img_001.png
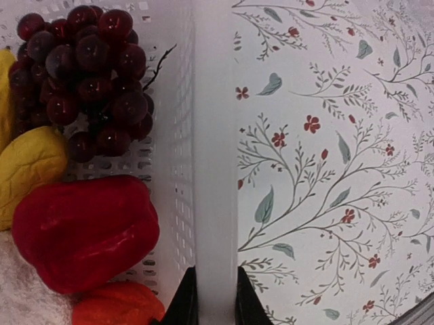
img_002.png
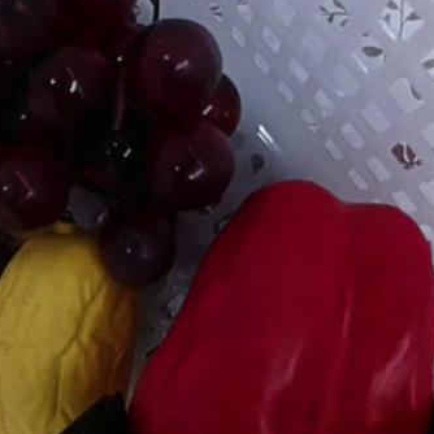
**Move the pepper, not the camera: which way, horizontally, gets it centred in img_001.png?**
Right

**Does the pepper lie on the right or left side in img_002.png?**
Right

